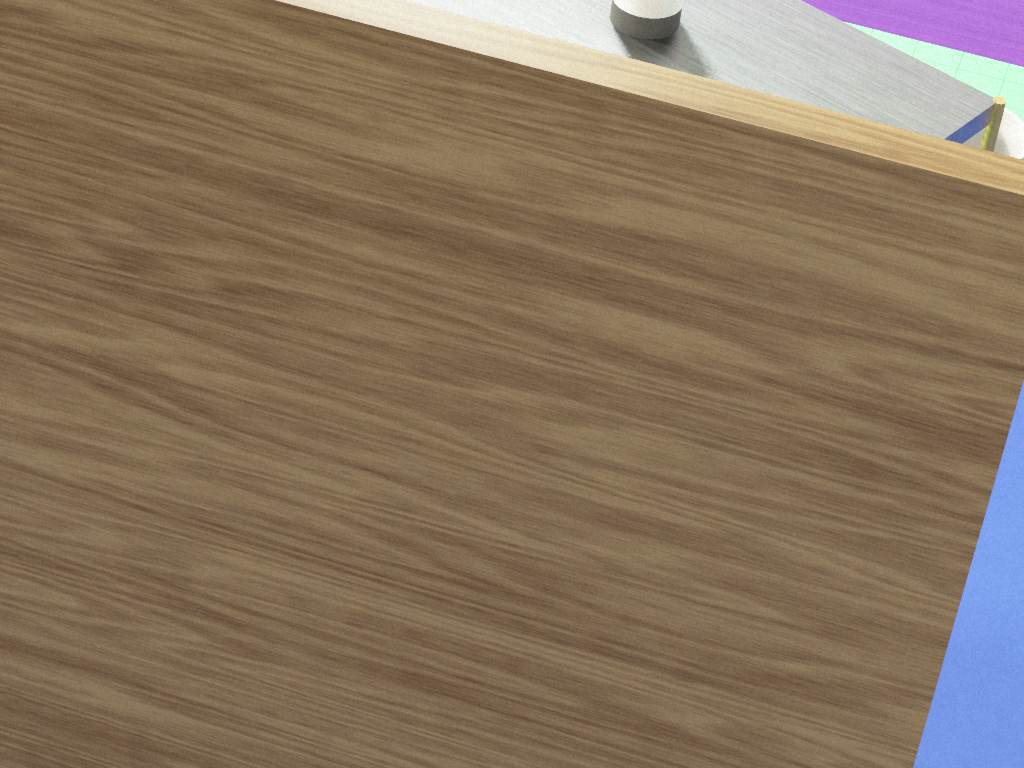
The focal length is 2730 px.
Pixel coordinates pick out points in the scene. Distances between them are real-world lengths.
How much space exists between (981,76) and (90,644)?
1.102 m

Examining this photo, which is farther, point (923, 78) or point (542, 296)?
point (923, 78)

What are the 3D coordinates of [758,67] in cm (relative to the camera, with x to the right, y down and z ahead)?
(15.0, -19.2, 165.5)

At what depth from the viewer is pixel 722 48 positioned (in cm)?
166.7

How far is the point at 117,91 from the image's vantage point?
95.8cm

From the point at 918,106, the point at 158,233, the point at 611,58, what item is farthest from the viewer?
the point at 918,106

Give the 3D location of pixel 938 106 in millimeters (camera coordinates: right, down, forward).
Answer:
(257, -167, 1641)

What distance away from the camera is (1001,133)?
1.818 m

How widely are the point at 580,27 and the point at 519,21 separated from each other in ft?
0.123

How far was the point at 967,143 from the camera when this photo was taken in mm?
1838

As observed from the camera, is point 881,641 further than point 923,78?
No

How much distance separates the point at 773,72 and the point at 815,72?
26 mm

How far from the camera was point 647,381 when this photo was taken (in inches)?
37.89

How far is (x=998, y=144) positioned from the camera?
1824mm

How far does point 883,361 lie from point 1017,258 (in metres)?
0.065

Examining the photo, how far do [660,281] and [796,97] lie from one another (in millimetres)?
722

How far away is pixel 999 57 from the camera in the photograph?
11.287 feet

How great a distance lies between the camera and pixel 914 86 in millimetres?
1656

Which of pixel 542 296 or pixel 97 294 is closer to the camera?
pixel 542 296

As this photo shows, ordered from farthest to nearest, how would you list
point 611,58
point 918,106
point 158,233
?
point 918,106 > point 158,233 > point 611,58

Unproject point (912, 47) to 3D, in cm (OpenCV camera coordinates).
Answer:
(30.4, -25.5, 206.6)

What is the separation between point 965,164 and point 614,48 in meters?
0.790

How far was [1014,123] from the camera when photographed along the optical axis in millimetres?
1804
